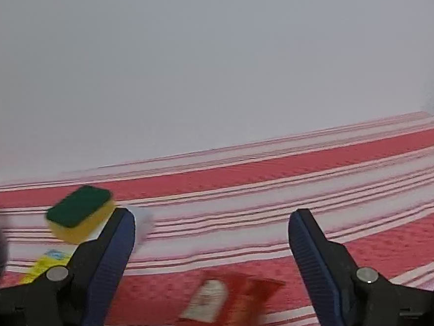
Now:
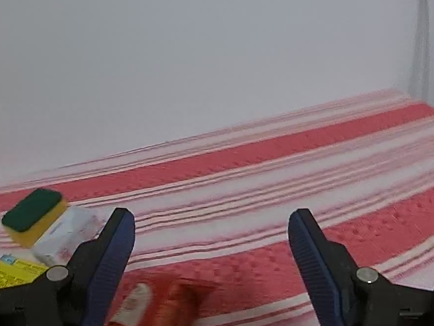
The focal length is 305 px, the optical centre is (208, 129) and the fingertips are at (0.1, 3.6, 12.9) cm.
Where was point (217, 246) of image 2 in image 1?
[275, 248]
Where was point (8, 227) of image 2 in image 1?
[54, 222]
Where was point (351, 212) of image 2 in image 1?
[396, 221]
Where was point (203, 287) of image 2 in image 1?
[274, 284]
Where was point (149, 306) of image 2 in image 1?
[225, 301]
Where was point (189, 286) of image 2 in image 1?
[262, 283]
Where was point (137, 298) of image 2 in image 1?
[210, 294]
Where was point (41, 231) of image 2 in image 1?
[90, 228]
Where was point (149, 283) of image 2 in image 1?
[222, 280]
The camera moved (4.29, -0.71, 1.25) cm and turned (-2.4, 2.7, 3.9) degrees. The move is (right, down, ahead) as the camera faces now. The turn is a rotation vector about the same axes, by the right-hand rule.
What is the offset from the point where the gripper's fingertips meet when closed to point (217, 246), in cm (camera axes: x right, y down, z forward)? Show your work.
In image 1: (275, 248)
Lens distortion: too large to triangulate
Estimated depth ≈ 22.5 cm
Right of the camera ≈ 0.6 cm
Down from the camera ≈ 9.1 cm
Offset = (right, down, depth) - fingertips = (0.6, 9.1, 22.5) - (0.1, 3.6, 12.9) = (0.5, 5.5, 9.6) cm
Would closing now pinch that exact spot? no
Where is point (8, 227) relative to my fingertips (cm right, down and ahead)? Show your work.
In image 1: (54, 222)
Lens distortion: too large to triangulate
Estimated depth ≈ 24.3 cm
Right of the camera ≈ -19.8 cm
Down from the camera ≈ 9.7 cm
Offset = (right, down, depth) - fingertips = (-19.8, 9.7, 24.3) - (0.1, 3.6, 12.9) = (-19.9, 6.1, 11.4) cm
Would closing now pinch that exact spot? no
